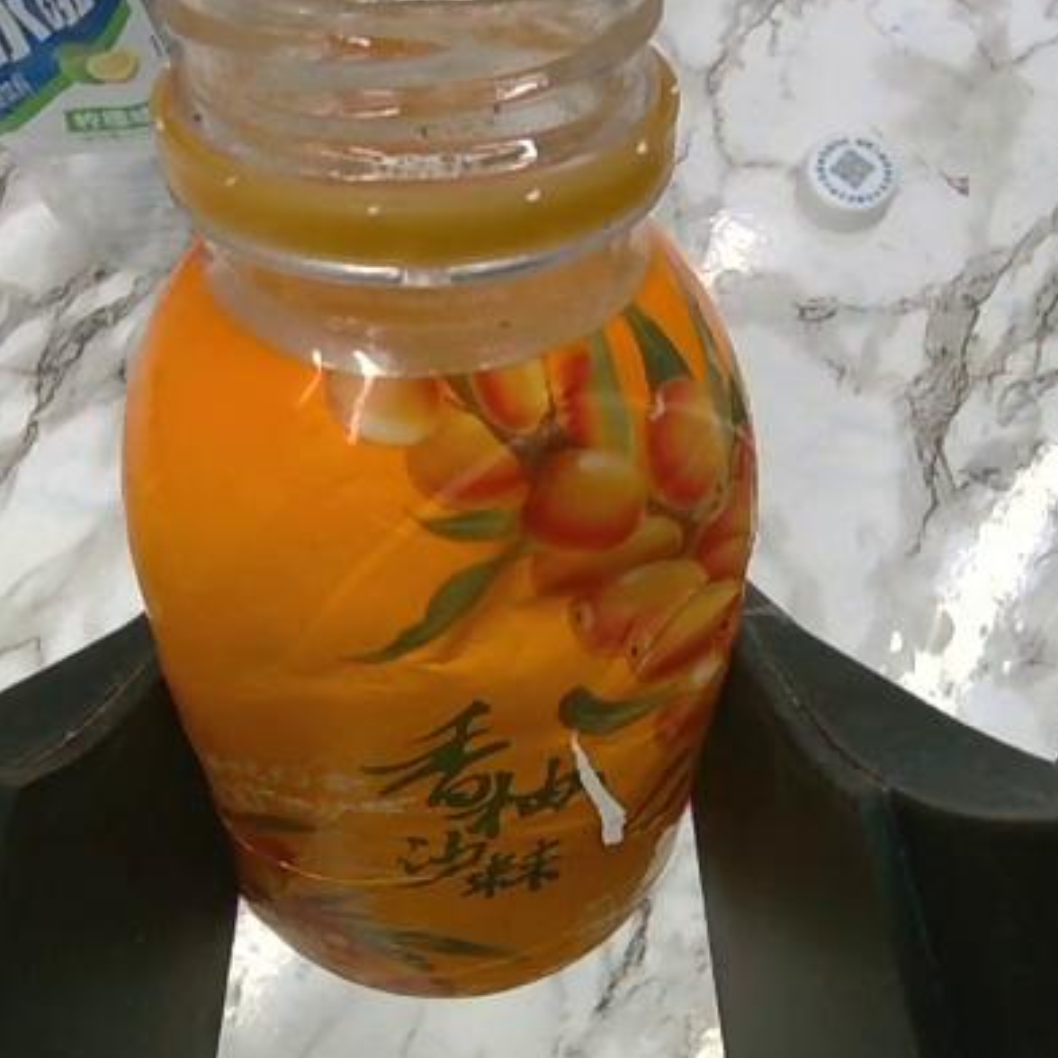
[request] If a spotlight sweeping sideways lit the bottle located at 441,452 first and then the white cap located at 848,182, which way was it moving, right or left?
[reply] Right.
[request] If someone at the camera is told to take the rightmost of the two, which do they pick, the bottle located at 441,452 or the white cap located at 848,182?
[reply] The white cap.
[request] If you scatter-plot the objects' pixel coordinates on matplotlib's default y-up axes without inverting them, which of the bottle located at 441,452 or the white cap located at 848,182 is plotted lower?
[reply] The white cap.
